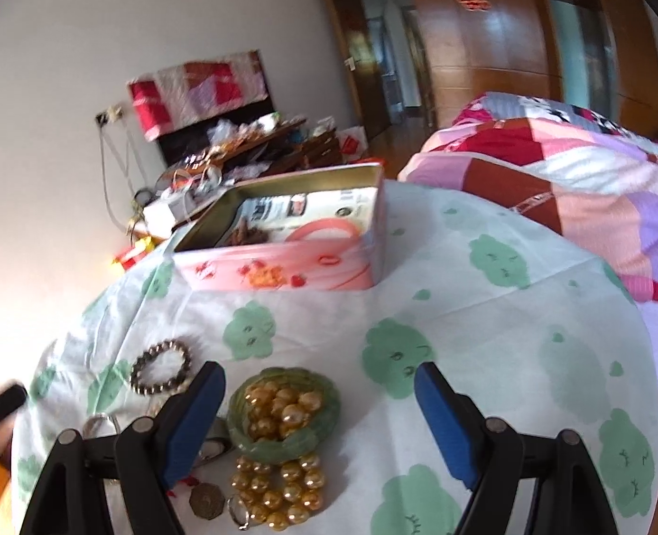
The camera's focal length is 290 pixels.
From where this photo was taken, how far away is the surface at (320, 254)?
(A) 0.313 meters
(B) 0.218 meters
B

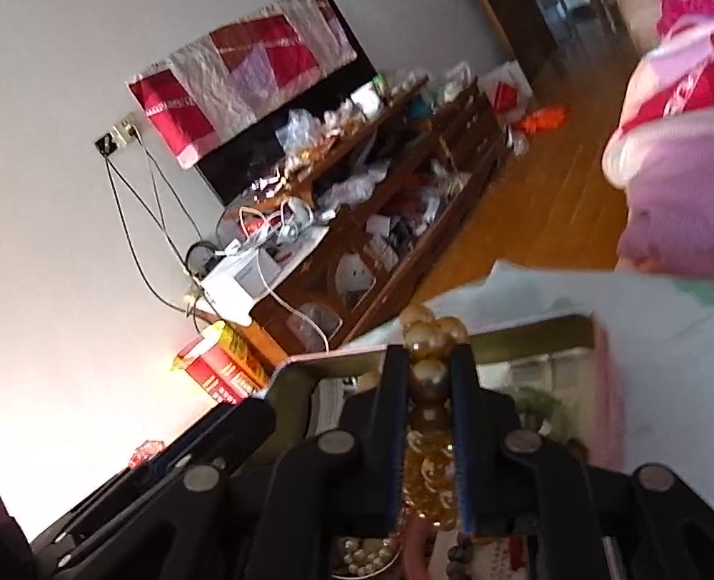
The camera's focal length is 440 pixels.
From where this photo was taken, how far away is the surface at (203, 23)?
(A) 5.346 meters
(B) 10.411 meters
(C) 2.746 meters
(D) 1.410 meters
D

